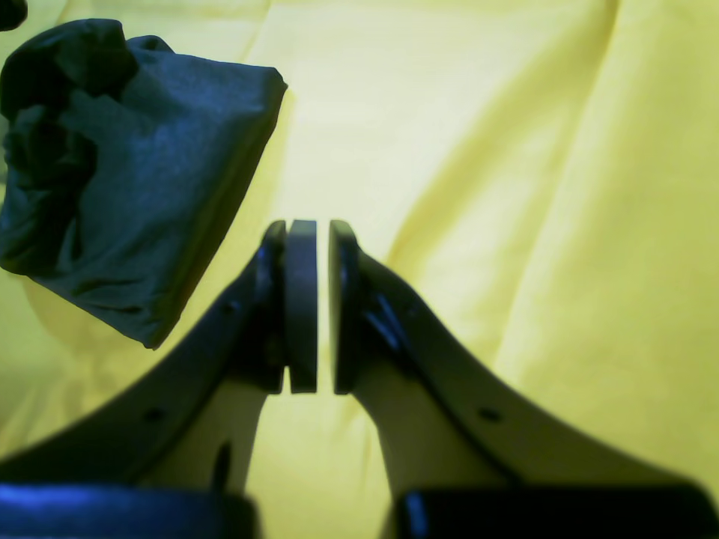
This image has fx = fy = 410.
[request] How far is the T-shirt near (135, 171) from me, looking through this camera?
(1) 26.1 cm
(2) 52.5 cm
(3) 37.0 cm
(4) 18.5 cm
[reply] (1)
[request] Which has more distance from the camera: pixel (305, 486) or pixel (272, 135)?
(1) pixel (272, 135)
(2) pixel (305, 486)
[reply] (1)
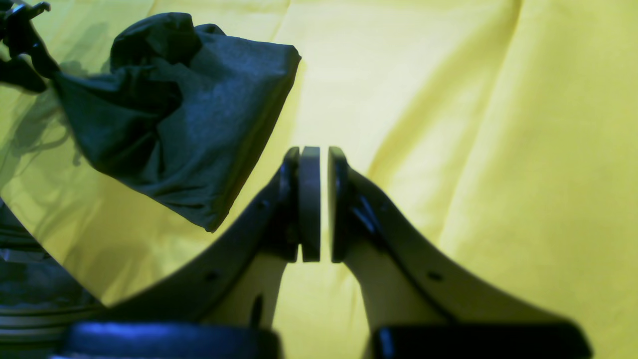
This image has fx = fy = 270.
[request] How far is the T-shirt near (174, 114) from me, looking through this camera?
(1) 43.3 cm
(2) 28.8 cm
[reply] (2)
[request] Which has more distance from the camera: pixel (175, 170) or pixel (468, 232)?
(1) pixel (175, 170)
(2) pixel (468, 232)
[reply] (1)
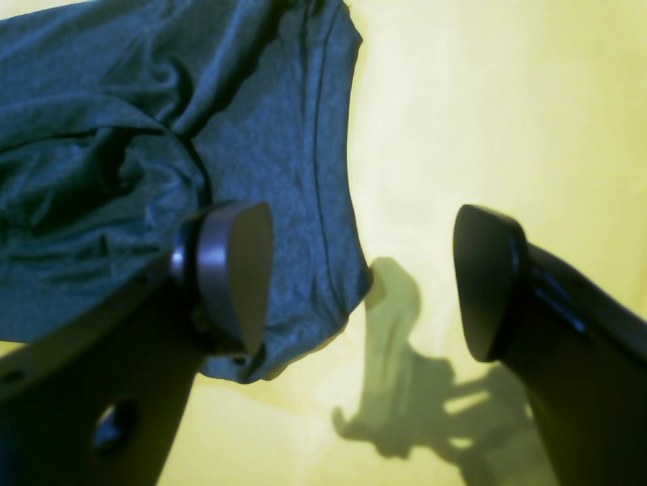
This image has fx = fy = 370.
[request] How far is pixel (422, 457) from me, looking through this camera?
(1) 5.5 cm
(2) 8.2 cm
(3) 18.7 cm
(4) 12.4 cm
[reply] (3)
[request] Which has more distance from the camera: the T-shirt near (93, 168) or pixel (288, 336)?
(1) pixel (288, 336)
(2) the T-shirt near (93, 168)
[reply] (2)
